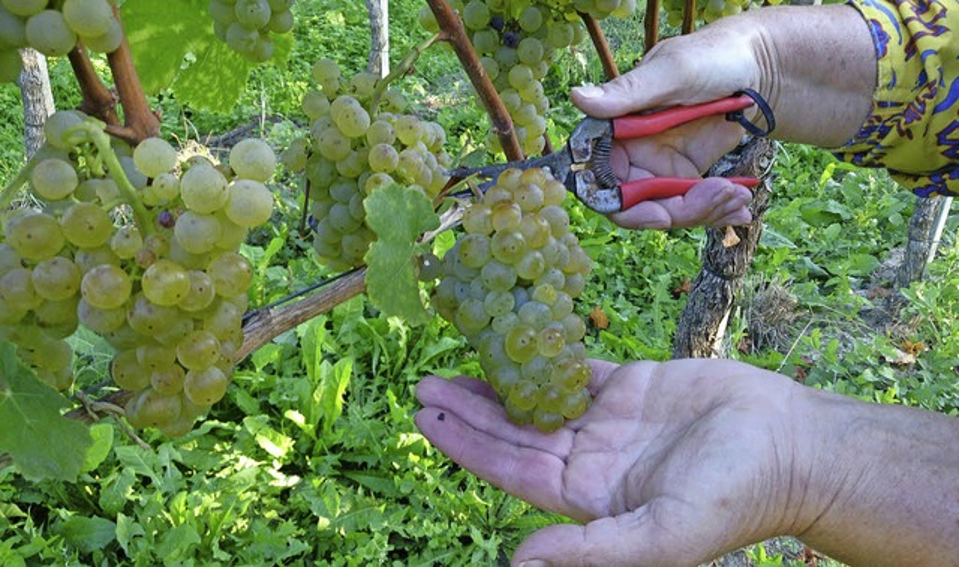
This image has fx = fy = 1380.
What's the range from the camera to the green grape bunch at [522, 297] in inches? 29.4
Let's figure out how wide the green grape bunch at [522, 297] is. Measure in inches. 3.1
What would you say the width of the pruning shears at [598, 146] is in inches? 2.1
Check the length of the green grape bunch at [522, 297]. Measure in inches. 5.5
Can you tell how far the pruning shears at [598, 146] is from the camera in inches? 33.4
